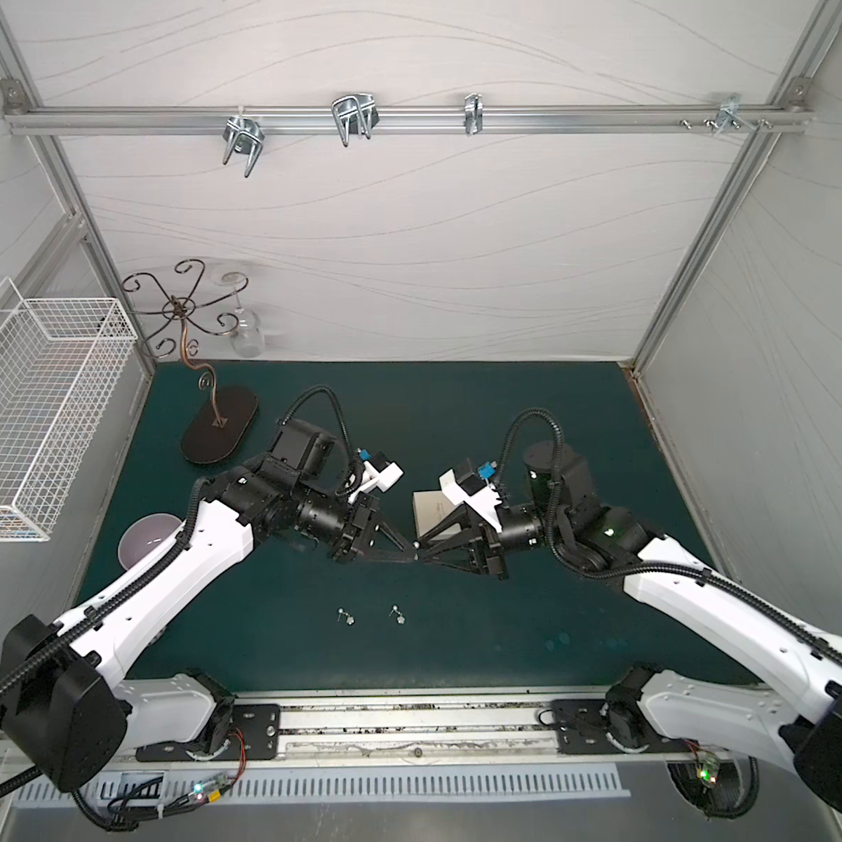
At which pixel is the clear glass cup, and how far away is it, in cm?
(246, 334), 104.1 cm
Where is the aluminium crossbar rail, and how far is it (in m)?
(17, 119), 0.783 m
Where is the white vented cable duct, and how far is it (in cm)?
(111, 787), 70.9 cm
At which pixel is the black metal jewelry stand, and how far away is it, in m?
(207, 442), 1.073 m
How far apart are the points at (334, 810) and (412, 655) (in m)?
0.231
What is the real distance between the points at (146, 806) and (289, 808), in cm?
18.9
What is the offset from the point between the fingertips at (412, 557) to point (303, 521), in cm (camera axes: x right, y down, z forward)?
-13.5, -5.1, -2.8
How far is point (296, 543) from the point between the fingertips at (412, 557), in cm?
15.0
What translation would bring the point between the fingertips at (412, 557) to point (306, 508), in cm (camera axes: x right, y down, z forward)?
-13.1, -6.8, -3.0
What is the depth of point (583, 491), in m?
0.583
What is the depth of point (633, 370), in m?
1.268
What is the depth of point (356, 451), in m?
0.702
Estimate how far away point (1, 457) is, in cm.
68.4
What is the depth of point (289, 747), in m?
0.739
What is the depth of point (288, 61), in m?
0.782
